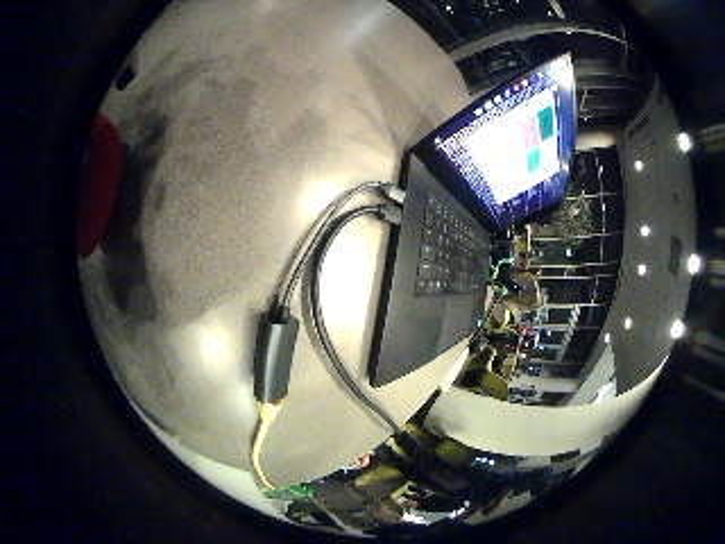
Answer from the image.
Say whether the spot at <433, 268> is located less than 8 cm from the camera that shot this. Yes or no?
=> No
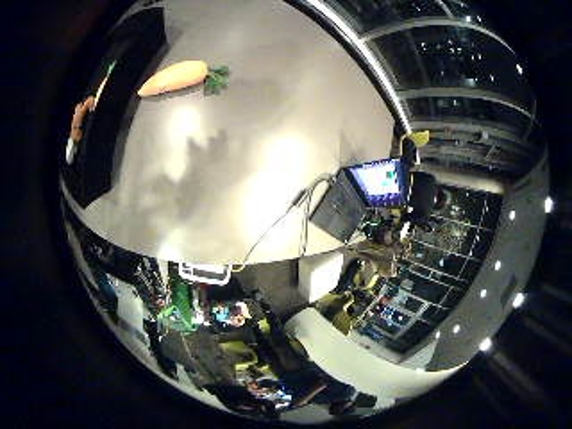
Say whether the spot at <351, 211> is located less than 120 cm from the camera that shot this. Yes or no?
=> Yes
